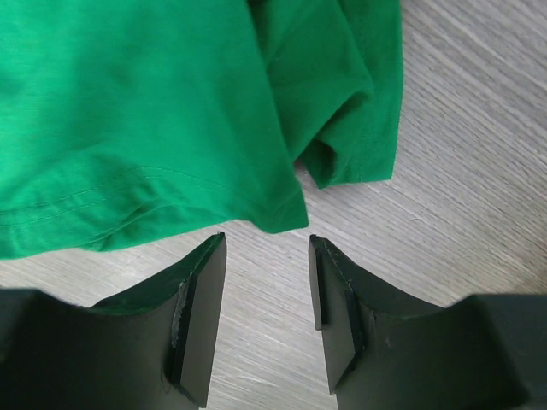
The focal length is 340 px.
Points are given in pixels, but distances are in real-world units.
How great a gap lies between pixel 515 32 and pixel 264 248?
149mm

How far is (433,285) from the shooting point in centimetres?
19.6

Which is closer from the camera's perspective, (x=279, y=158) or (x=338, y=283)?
(x=338, y=283)

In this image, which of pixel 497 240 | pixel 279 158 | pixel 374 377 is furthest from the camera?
pixel 497 240

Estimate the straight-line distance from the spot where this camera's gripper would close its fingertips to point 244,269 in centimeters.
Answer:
5.9

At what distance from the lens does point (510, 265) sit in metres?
0.183

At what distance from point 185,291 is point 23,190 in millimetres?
96

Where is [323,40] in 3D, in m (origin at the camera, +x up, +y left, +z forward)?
(0.058, -0.017, 0.119)

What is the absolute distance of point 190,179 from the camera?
14.1 centimetres

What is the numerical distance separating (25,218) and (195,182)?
0.074m

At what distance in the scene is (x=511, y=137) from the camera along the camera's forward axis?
5.81 inches

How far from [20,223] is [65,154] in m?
0.050

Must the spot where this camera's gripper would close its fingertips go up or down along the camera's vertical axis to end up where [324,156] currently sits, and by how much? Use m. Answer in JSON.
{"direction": "up", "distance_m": 0.038}

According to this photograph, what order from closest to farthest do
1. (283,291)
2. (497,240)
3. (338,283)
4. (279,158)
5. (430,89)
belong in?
(338,283)
(279,158)
(430,89)
(497,240)
(283,291)

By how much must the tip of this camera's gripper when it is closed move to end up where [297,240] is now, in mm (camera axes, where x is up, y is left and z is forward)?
(-2, -15, 38)

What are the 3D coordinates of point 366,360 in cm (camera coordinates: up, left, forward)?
(-3.2, -1.8, 6.7)

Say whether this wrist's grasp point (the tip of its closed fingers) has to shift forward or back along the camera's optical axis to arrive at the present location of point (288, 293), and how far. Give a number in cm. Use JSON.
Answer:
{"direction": "forward", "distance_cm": 6.0}

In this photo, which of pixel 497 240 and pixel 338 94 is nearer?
pixel 338 94

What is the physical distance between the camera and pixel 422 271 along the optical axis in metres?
0.191

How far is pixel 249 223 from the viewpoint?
18.4 cm

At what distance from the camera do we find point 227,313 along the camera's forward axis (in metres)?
0.224

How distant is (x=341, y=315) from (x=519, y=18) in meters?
0.129

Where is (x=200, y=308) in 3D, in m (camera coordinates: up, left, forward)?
(-0.031, 0.022, 0.098)

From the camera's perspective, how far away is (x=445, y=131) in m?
0.149

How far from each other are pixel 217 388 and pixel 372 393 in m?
0.240

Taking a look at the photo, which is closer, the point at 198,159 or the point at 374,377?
the point at 374,377

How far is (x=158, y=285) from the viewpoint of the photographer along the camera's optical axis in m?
0.088
